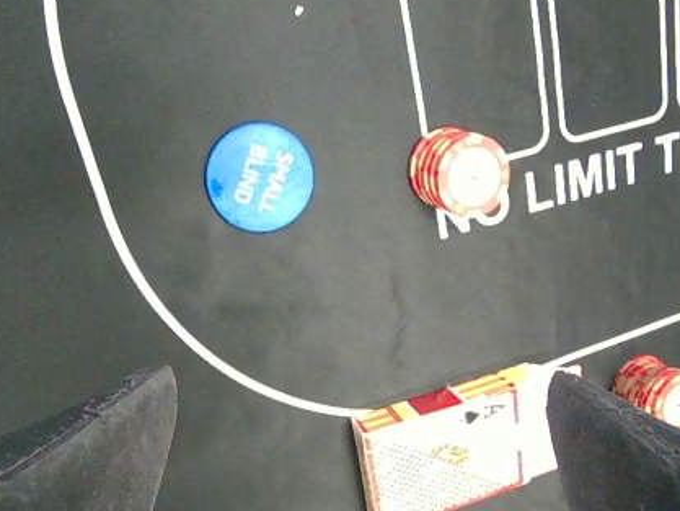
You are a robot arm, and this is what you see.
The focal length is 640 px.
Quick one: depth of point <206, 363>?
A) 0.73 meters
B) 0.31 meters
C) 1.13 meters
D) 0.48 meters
B) 0.31 meters
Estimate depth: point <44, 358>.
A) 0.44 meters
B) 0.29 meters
B) 0.29 meters
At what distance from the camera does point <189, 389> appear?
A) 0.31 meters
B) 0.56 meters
A) 0.31 meters
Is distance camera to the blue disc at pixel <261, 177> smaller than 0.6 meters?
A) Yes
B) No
A) Yes
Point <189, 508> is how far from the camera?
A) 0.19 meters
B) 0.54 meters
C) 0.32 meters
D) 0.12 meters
C) 0.32 meters
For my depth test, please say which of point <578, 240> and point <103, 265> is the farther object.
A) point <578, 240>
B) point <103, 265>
A) point <578, 240>
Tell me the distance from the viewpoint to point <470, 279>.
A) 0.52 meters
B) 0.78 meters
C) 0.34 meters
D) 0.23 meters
C) 0.34 meters
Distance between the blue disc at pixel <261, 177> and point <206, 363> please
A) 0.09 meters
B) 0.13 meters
A) 0.09 meters
